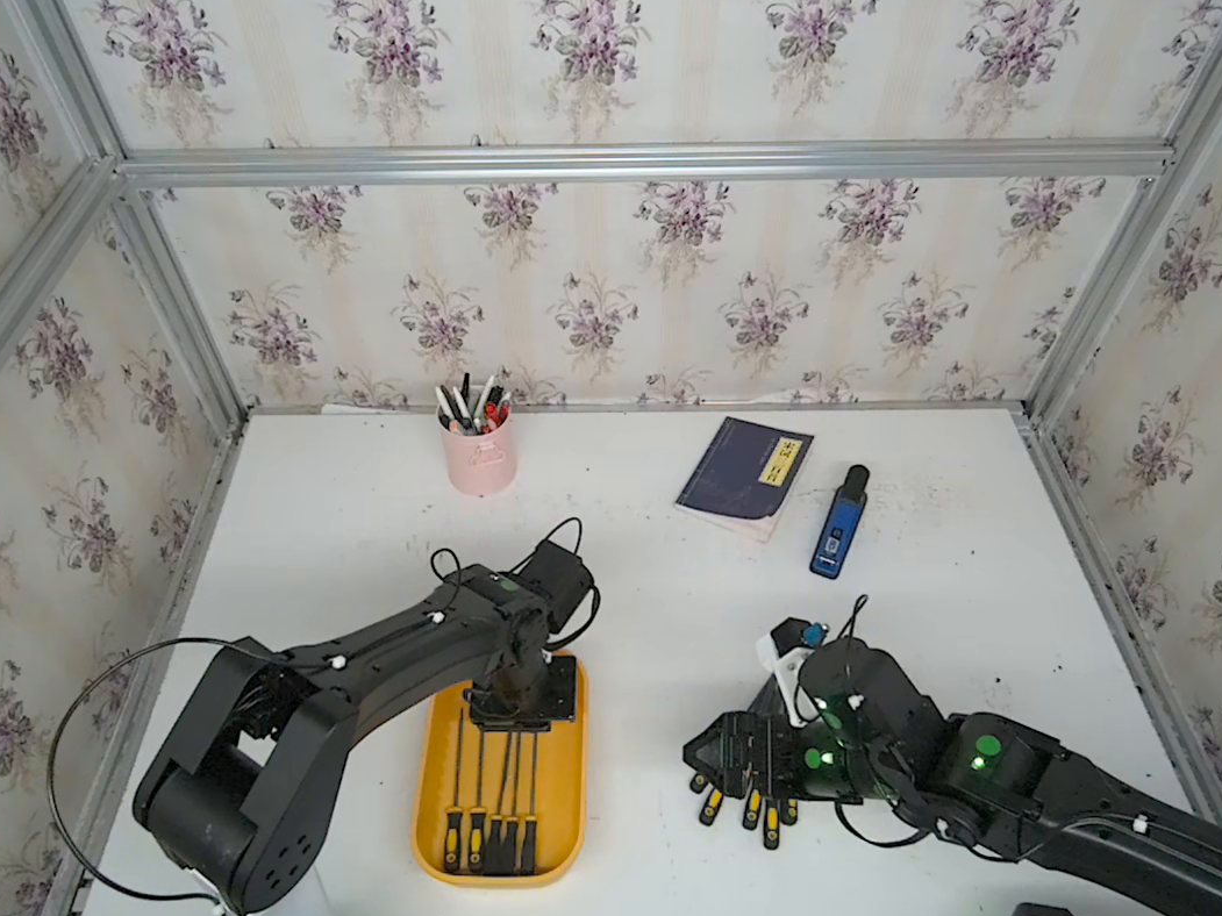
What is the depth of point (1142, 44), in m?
0.896
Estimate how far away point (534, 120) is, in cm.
96.1
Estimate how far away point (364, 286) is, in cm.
110.9
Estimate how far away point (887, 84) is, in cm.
93.4
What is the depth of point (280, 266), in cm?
107.7
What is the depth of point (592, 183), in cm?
101.4
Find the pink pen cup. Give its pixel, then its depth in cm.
(491, 460), 106.9 cm
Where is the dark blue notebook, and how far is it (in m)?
(742, 481), 1.131 m
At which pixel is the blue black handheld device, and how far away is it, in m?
(841, 524), 1.060 m
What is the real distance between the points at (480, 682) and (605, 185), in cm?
59.6
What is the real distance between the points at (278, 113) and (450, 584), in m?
0.612
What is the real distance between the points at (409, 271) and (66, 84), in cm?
39.8
